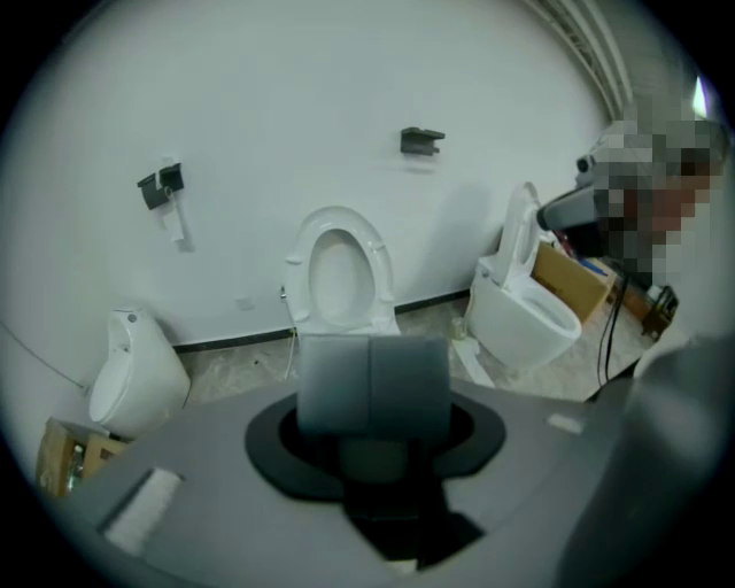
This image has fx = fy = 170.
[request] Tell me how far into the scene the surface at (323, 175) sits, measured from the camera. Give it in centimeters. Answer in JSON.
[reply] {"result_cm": 61.5}
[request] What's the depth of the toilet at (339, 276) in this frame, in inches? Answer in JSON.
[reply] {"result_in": 22.1}
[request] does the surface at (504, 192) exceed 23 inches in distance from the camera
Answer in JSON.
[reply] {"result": true}
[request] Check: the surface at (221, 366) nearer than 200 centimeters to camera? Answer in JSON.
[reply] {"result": true}
